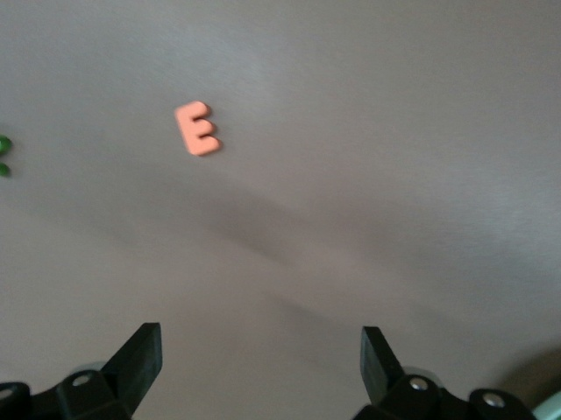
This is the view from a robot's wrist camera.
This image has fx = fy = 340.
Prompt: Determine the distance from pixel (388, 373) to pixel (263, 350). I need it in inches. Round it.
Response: 6

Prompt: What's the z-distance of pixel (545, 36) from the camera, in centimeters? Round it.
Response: 19

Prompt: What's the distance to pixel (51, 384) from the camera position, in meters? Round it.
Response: 0.29

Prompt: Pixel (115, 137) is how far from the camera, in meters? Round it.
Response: 0.24

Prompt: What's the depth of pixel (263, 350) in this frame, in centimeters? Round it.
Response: 26

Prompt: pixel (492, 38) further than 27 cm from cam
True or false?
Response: false

